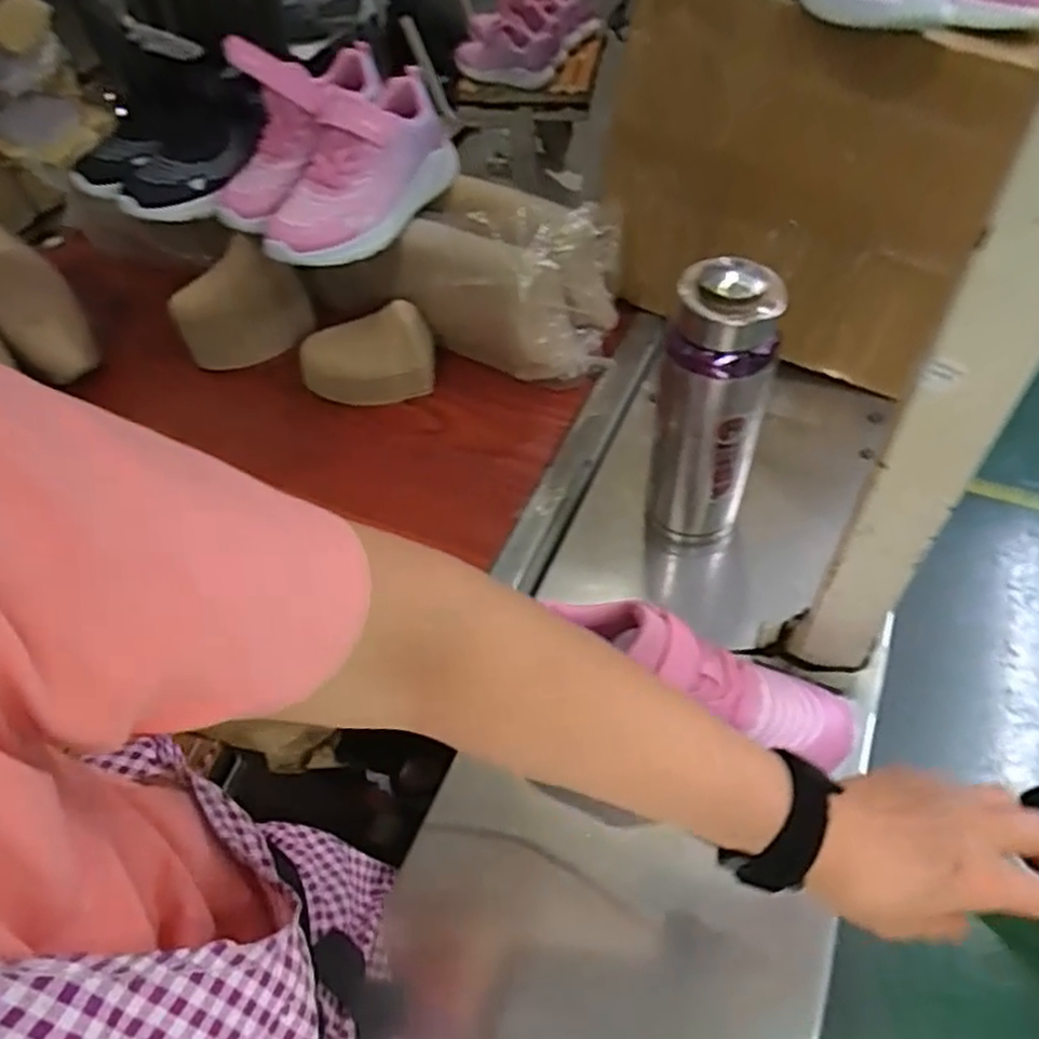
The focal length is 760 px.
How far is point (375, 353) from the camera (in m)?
0.706
